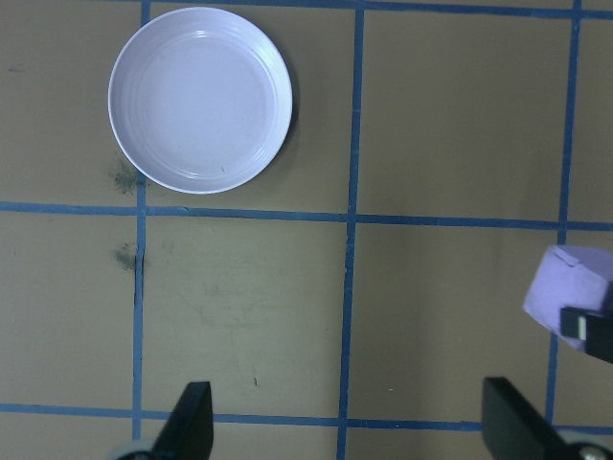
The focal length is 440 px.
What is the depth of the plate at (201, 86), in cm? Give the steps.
Actual span ≈ 19.7 cm
Edges: (108, 100), (291, 100)
Span in the image = 291 - 108 = 183 px
Distance from the camera = focal length * actual span / span in the image = 440 * 19.7 / 183 = 47.4 cm
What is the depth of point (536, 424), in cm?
11.5
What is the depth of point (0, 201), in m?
0.504
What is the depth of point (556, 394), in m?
0.509
